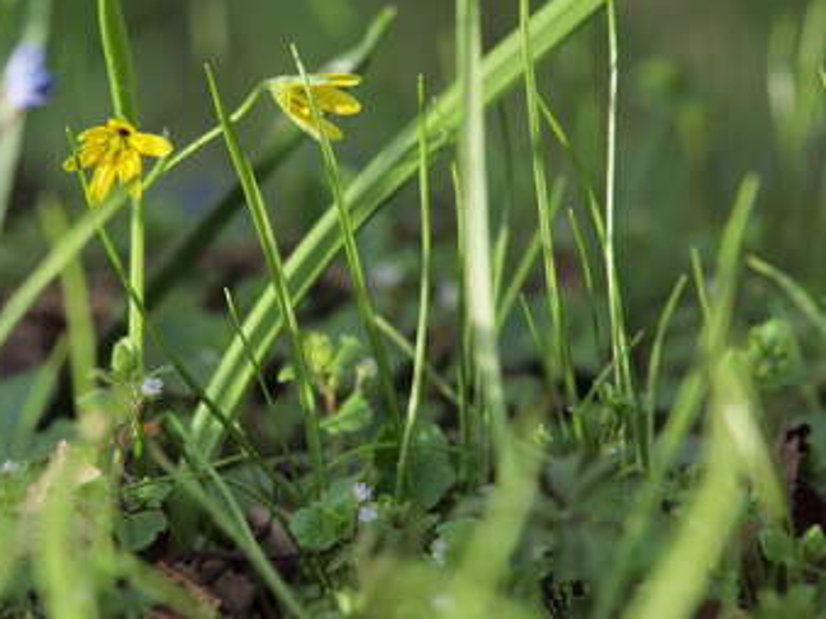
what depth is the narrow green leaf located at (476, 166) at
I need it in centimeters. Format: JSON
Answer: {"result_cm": 39.5}
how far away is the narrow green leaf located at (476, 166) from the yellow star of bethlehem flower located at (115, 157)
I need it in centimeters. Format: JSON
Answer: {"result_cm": 6.9}
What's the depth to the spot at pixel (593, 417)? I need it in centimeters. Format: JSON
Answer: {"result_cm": 42.5}
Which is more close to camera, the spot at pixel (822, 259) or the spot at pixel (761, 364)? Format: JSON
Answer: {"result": "spot at pixel (761, 364)"}
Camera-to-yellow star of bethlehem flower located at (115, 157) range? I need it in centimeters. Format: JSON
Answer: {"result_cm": 42.3}
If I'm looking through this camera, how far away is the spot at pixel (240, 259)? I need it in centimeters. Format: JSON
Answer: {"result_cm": 60.8}
